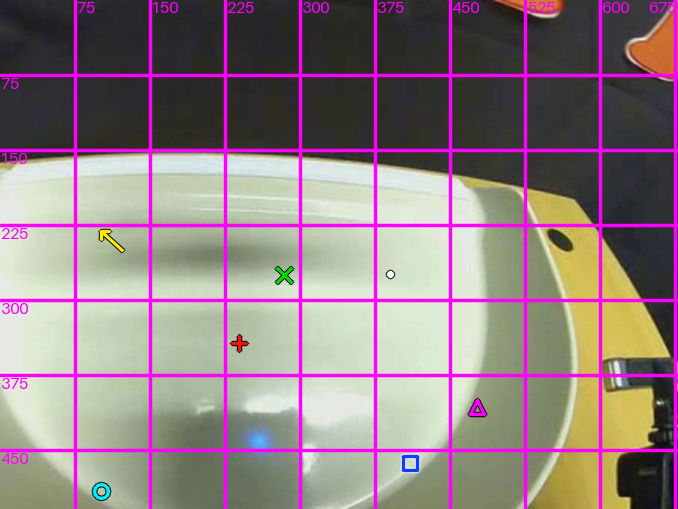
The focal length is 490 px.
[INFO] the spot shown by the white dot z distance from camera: 16 cm.
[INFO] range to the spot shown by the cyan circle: 11 cm.
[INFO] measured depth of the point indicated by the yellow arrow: 14 cm.
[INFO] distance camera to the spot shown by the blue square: 13 cm.
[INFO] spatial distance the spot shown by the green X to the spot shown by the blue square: 8 cm.
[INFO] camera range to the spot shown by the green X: 15 cm.
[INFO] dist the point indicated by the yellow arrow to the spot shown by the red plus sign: 6 cm.
